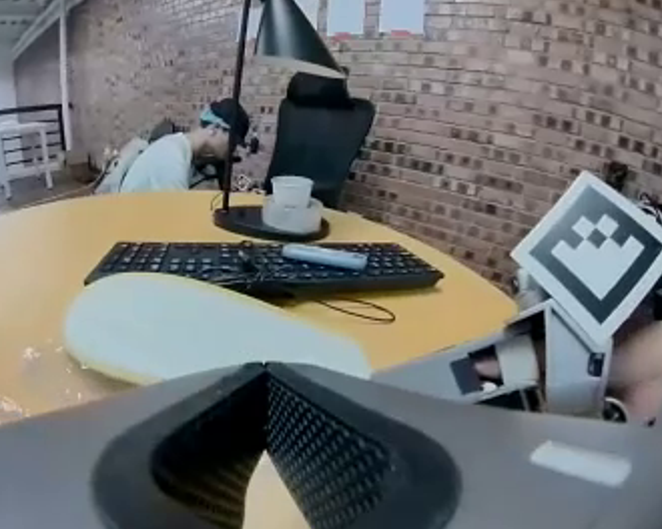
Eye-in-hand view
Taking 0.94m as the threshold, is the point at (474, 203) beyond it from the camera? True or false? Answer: True.
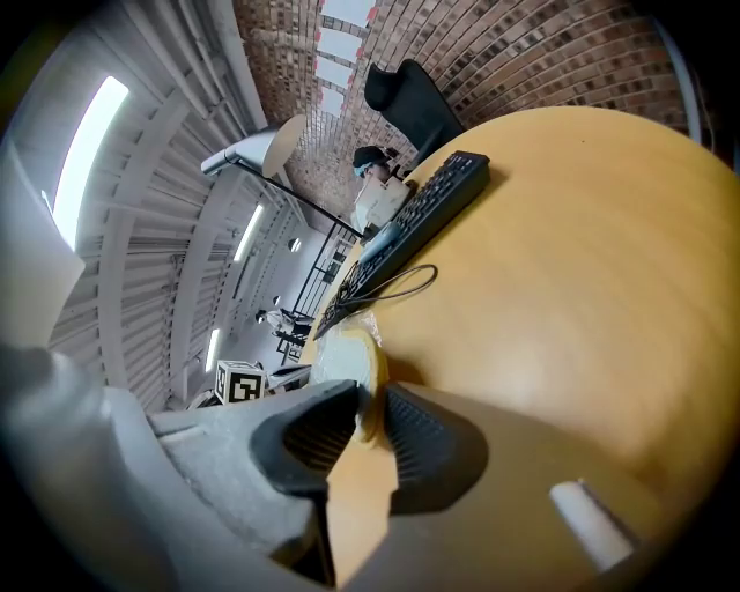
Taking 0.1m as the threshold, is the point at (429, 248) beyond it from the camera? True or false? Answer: True.
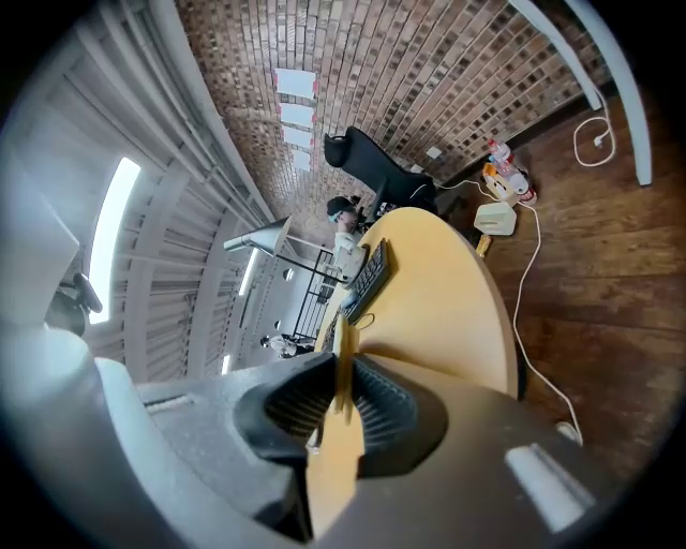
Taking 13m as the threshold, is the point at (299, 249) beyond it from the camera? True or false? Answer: False.
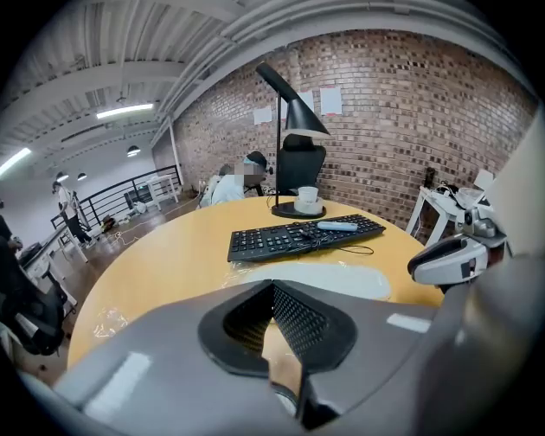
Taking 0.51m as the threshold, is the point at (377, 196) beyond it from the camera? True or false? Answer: True.
